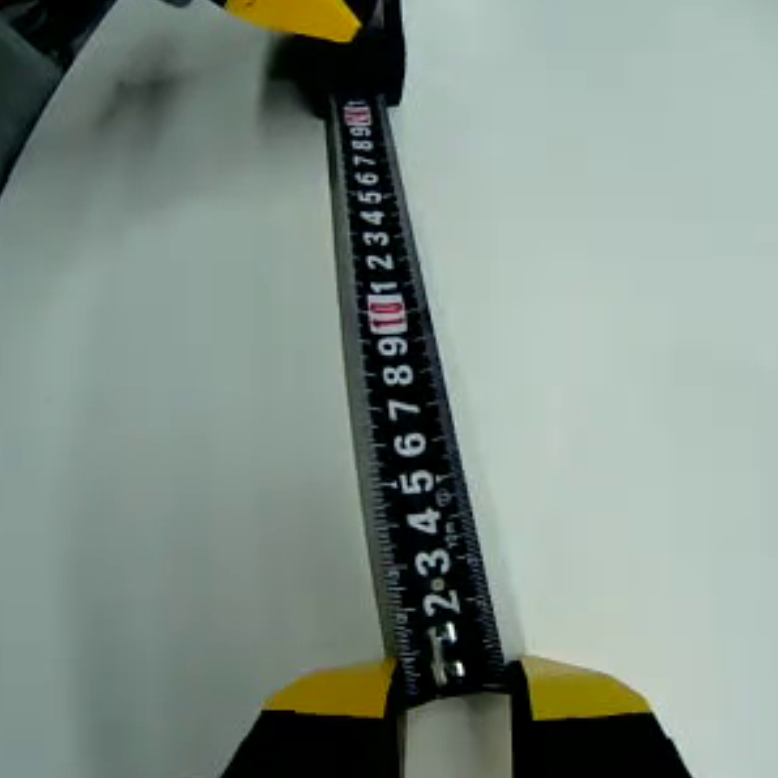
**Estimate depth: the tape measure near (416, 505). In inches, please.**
5.2 inches

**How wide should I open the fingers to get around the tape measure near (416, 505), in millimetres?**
24 millimetres

